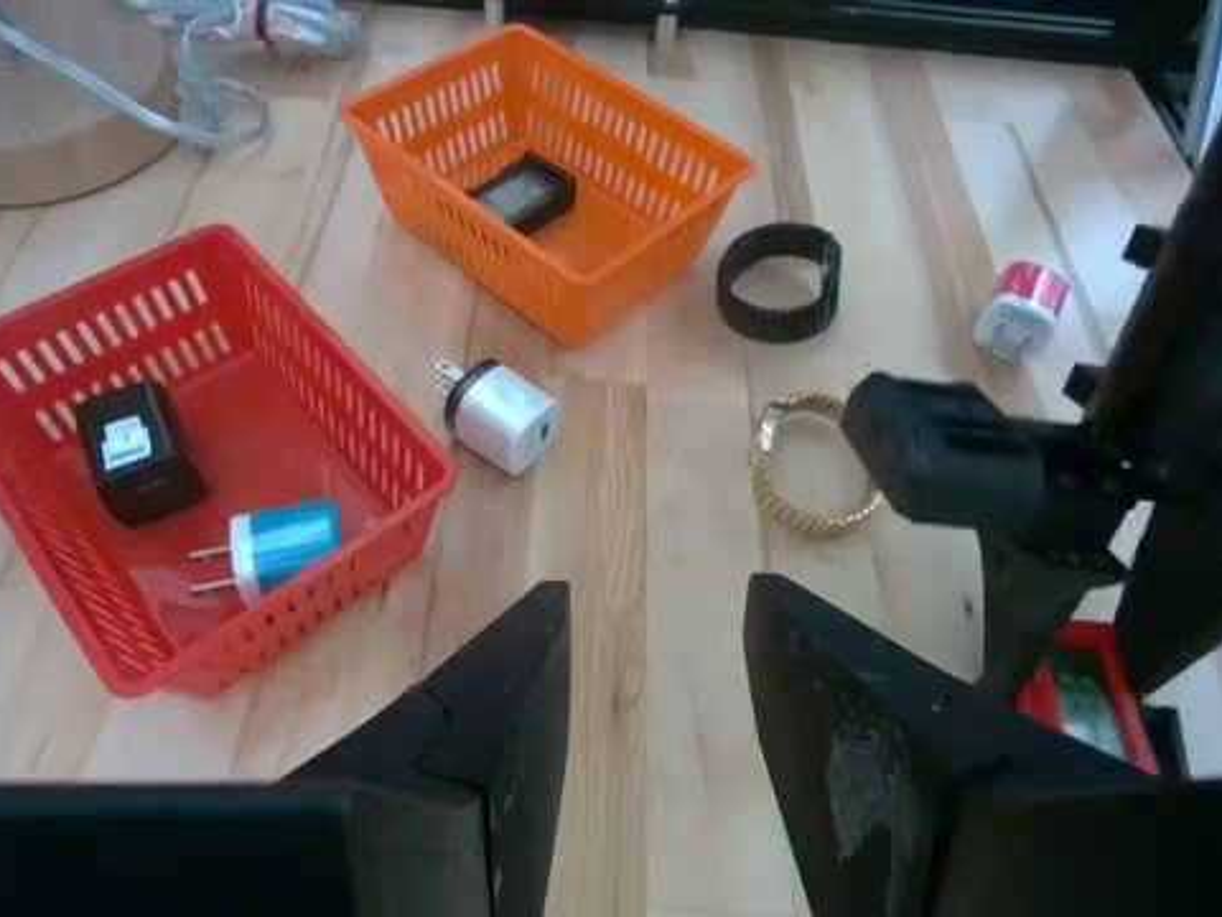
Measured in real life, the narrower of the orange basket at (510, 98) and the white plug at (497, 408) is the white plug.
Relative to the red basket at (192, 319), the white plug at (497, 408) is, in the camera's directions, 122mm to the right, 36mm down and 15mm back.
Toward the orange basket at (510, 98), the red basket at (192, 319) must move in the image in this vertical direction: up.
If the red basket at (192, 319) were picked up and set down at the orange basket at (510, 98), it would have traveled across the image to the right.
